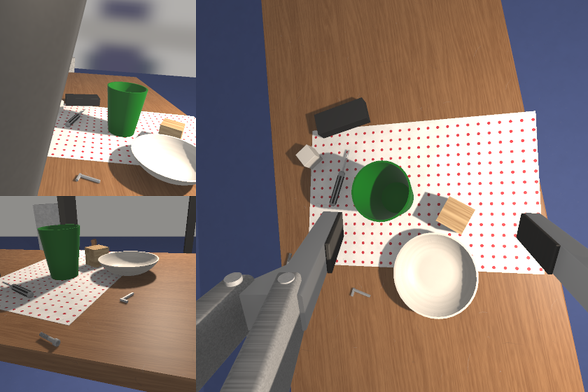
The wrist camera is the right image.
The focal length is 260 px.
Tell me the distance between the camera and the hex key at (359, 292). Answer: 48.1 centimetres
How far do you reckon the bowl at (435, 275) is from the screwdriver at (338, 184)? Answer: 24.6 centimetres
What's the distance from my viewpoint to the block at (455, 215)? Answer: 41.4 centimetres
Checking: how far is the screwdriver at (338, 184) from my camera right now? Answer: 50.3 centimetres
